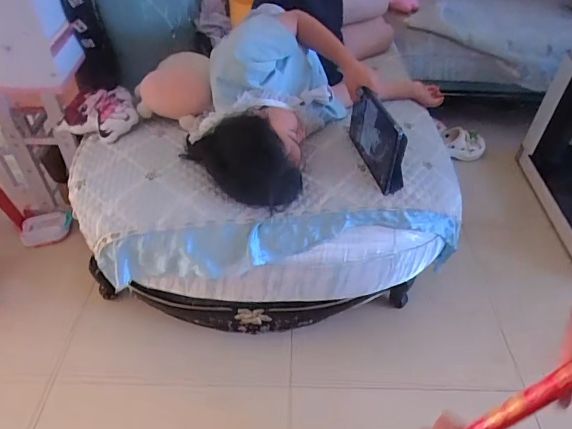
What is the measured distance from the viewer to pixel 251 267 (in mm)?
884

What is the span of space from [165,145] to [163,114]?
11.4 cm

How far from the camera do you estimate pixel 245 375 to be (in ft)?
3.680

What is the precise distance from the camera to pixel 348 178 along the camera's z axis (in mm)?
1048

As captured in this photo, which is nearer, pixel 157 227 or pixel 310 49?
pixel 157 227

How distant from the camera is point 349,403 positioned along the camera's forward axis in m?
1.105

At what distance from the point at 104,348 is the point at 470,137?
157.3cm

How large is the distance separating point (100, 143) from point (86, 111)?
0.090 metres

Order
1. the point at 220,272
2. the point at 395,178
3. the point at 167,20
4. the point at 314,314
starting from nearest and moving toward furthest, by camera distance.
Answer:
the point at 220,272 < the point at 395,178 < the point at 314,314 < the point at 167,20

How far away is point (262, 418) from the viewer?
1.095 metres

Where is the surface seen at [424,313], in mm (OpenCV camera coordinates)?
(395, 281, 1230)

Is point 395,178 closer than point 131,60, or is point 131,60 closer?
point 395,178

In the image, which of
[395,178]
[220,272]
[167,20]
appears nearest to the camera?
[220,272]

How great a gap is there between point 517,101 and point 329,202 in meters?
1.280

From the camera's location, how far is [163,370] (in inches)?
44.04

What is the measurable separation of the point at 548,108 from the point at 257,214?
1.344 m

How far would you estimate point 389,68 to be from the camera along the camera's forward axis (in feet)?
5.053

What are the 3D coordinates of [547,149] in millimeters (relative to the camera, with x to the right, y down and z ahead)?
(1053, -263, 1735)

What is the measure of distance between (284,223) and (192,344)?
449 millimetres

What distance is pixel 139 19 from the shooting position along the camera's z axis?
118.8 centimetres

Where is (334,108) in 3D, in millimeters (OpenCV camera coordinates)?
(136, -295, 1204)

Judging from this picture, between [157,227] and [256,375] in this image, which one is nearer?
[157,227]

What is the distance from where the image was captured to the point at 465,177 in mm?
1859
